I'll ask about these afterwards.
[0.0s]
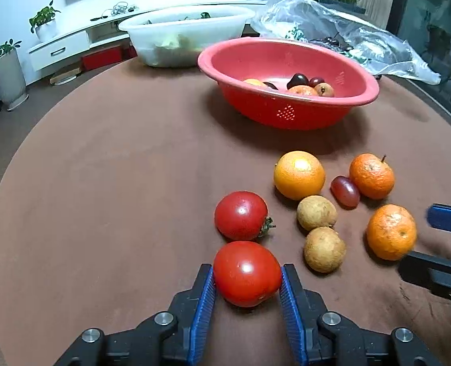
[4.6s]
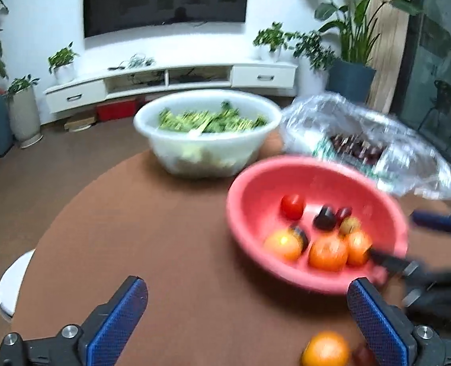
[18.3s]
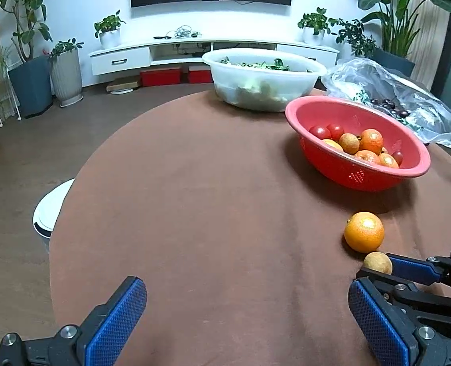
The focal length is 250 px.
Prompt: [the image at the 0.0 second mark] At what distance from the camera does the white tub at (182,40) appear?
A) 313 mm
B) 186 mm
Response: A

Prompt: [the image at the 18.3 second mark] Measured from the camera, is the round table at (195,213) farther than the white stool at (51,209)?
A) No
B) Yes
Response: A

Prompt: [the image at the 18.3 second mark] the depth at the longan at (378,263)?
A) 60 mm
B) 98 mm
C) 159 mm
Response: C

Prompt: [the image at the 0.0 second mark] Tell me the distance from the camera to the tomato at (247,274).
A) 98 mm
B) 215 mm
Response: A

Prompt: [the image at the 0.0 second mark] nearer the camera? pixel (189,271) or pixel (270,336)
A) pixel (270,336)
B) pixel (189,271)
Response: A

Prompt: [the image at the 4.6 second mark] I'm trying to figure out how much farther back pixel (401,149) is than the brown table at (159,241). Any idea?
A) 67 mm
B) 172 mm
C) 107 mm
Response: A

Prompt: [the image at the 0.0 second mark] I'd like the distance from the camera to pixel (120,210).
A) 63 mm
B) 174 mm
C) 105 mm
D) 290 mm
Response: B

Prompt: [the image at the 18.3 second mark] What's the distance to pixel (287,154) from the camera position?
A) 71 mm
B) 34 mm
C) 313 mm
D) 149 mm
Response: C

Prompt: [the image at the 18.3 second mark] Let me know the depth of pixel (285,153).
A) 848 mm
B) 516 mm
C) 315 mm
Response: C

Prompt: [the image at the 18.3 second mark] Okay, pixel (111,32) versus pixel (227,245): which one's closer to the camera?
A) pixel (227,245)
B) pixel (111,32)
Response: A

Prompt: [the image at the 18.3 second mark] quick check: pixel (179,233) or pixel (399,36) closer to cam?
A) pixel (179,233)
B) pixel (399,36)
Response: A

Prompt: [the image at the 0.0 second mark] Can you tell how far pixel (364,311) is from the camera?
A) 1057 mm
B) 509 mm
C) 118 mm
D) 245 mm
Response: C

